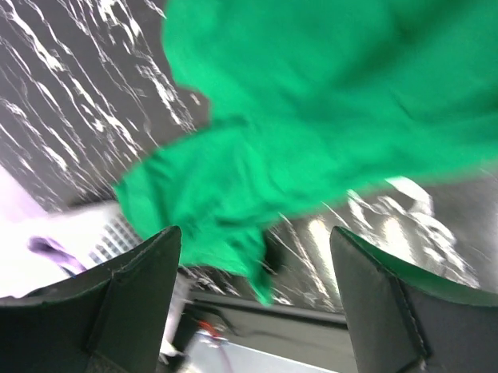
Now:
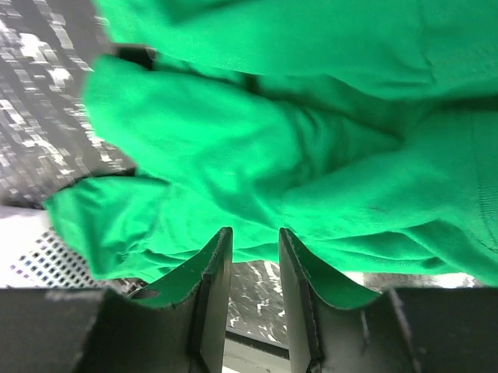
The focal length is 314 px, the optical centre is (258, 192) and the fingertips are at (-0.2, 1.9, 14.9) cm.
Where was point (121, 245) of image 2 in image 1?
[191, 218]
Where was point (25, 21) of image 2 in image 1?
out of view
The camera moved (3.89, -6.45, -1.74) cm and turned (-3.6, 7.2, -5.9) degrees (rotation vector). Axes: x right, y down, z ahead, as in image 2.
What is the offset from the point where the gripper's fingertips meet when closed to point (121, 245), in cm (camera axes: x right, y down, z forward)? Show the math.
In image 1: (191, 218)
Lens distortion: small
With the camera's turn undone = (191, 218) rotated by (3.6, -7.2, 5.9) degrees = (147, 189)
Disparity in y = 189 − 245 = -56 px
Pixels from centre = 189 − 192 = -3 px
Depth = (focal length × move down − pixels from centre × move ahead) / disparity = (314 × (-6.45) − (-3) × (-1.74)) / (-56) = (-2025.3 − 5.22) / (-56) = -2030.52 / (-56) = 36.3 cm
Right of the camera = (x − centre x) × depth / focal length = (121 − 258) × 36.3 / 314 = -15.8 cm
Down from the camera = (y − centre y) × depth / focal length = (245 − 192) × 36.3 / 314 = 6.1 cm
Offset = (right, down, depth) − fingertips = (-15.8, 6.1, 36.3) − (-0.2, 1.9, 14.9) = (-15.6, 4.2, 21.4) cm
If I closed now, would that point be between the fingertips? no
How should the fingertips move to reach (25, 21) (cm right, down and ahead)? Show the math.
In image 1: out of view, so can't triangulate
Estimated depth ≈ 23.0 cm
Right of the camera ≈ -17.3 cm
Down from the camera ≈ -12.7 cm
Offset = (right, down, depth) − fingertips = (-17.3, -12.7, 23.0) − (-0.2, 1.9, 14.9) = (-17.1, -14.6, 8.1) cm
If I closed now, would that point be between the fingertips? no
